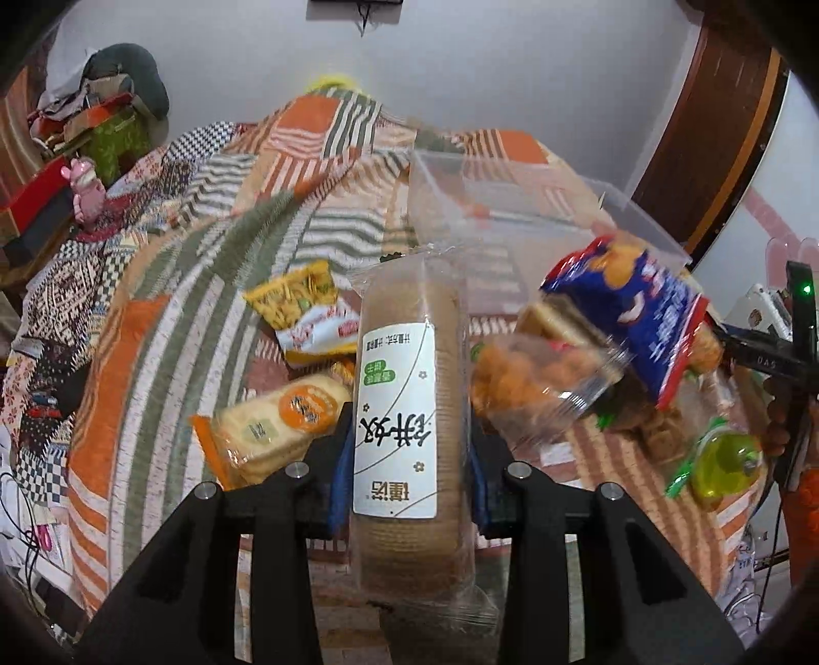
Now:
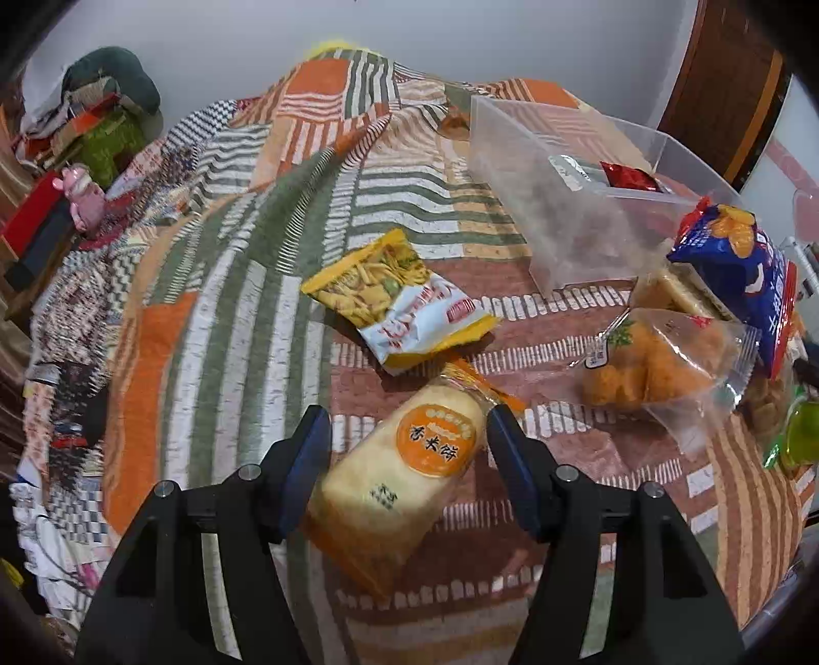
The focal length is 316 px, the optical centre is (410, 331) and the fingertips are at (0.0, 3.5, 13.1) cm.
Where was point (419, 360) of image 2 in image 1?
[314, 360]
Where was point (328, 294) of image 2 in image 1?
[259, 304]
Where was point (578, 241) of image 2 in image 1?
[478, 280]
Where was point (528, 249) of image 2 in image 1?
[432, 285]
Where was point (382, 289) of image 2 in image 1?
[296, 305]
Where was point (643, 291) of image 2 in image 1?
[520, 320]
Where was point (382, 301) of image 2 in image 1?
[294, 313]
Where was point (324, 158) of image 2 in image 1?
[285, 198]
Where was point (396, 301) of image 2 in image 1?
[305, 315]
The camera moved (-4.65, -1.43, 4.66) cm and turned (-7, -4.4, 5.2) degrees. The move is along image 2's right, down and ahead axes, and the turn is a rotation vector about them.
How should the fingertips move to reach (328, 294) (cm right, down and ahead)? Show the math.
Same point in image 1: (259, 304)
Lens distortion: too large to triangulate
Depth by eye ≈ 14.4 cm
Right of the camera = (x - centre x) * depth / focal length = (328 - 410) * 14.4 / 316 = -3.7 cm
Down from the camera = (y - centre y) * depth / focal length = (294 - 331) * 14.4 / 316 = -1.7 cm
Offset = (right, down, depth) - fingertips = (-3.7, -1.7, 14.4) - (0.0, 3.5, 13.1) = (-3.7, -5.2, 1.3) cm
If I closed now, would that point be between the fingertips? no
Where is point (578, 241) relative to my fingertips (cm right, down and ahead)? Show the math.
Same point in image 1: (478, 280)
Lens distortion: too large to triangulate
Depth by eye ≈ 14.2 cm
Right of the camera ≈ 8.7 cm
Down from the camera ≈ -4.7 cm
Offset = (right, down, depth) - fingertips = (8.7, -4.7, 14.2) - (0.0, 3.5, 13.1) = (8.7, -8.2, 1.1) cm
If I closed now, would that point be between the fingertips? no
